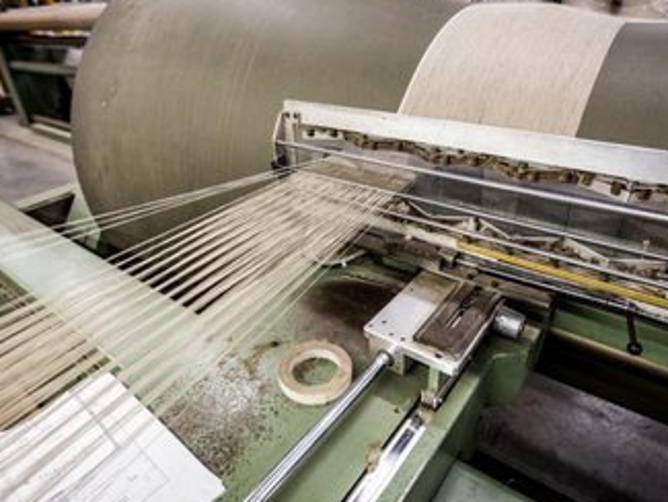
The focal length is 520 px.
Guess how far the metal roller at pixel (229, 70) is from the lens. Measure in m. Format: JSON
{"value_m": 1.52}
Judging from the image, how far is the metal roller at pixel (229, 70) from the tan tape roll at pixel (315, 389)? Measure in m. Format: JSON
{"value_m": 0.99}
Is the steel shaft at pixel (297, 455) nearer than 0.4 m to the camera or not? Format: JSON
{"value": false}
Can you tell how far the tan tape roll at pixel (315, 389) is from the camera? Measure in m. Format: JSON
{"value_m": 0.97}
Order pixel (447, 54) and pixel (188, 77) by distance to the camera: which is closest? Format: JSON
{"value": "pixel (447, 54)"}
